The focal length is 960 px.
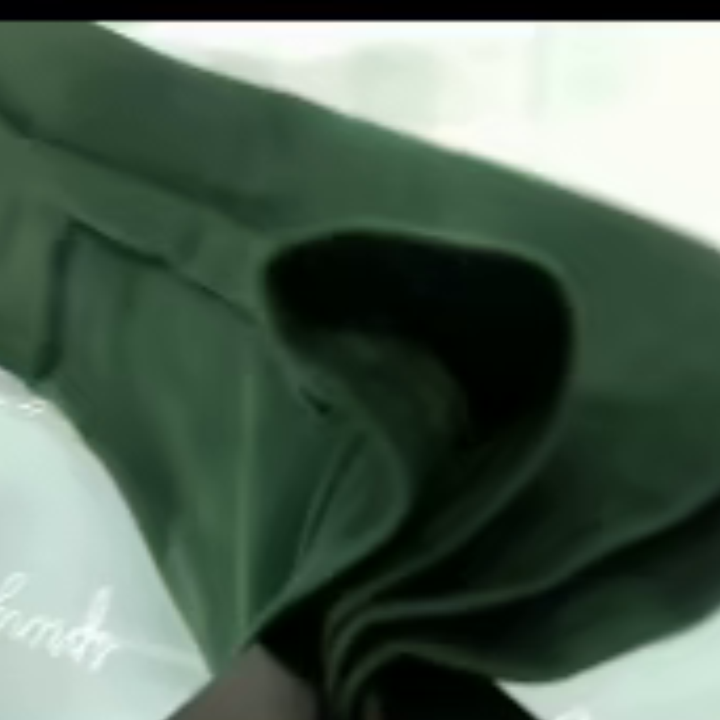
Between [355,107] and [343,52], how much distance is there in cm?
2.7

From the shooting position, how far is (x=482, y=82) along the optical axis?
1.328 ft

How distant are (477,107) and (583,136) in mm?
47

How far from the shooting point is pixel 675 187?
1.204 ft

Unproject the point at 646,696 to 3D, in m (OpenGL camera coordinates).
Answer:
(0.111, -0.130, -0.368)

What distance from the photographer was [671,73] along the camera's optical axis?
1.213ft

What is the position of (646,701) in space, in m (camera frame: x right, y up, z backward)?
(0.111, -0.132, -0.368)

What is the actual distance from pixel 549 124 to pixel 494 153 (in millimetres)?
24

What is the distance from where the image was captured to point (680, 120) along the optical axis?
0.367 metres

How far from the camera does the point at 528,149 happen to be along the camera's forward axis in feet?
1.294

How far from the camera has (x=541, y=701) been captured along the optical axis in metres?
0.387

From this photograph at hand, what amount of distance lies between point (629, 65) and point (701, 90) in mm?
29

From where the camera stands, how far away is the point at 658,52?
37.2cm

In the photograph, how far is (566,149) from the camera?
15.24 inches

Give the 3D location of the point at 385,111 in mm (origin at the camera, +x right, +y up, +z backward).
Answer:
(11, 106, -423)

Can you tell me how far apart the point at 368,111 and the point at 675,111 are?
0.422 ft

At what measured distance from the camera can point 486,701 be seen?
137mm

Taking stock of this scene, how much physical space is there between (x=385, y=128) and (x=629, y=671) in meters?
0.244
